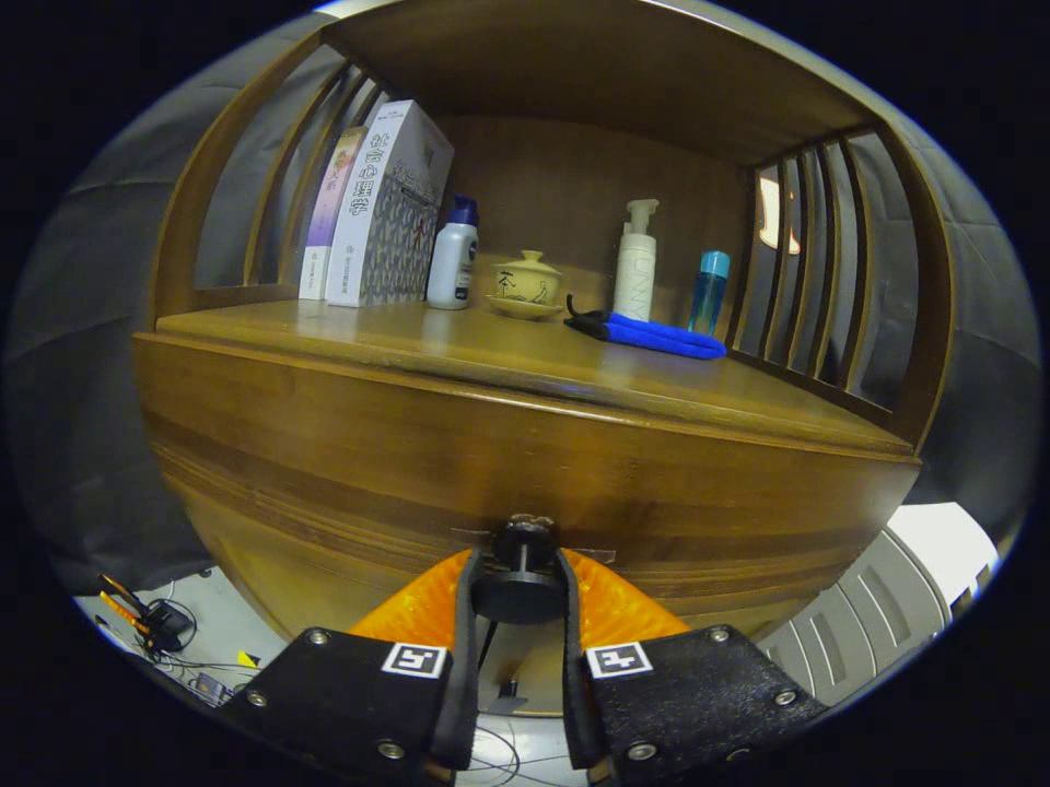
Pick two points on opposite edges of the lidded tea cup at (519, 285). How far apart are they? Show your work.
Physical size ≈ 6.7 cm
Opposite edges: (492, 285), (558, 285)
Size in the image = 558 − 492 = 66 px
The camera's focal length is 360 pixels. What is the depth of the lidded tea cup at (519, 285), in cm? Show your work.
Distance from the camera = focal length × physical size ÷ size in the image = 360 × 6.7 ÷ 66 = 36.5 cm
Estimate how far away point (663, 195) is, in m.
0.388
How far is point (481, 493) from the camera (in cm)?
14.5
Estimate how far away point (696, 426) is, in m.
0.136
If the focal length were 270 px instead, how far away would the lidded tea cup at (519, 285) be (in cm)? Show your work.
Distance from the camera = focal length × physical size ÷ size in the image = 270 × 6.7 ÷ 66 = 27.4 cm
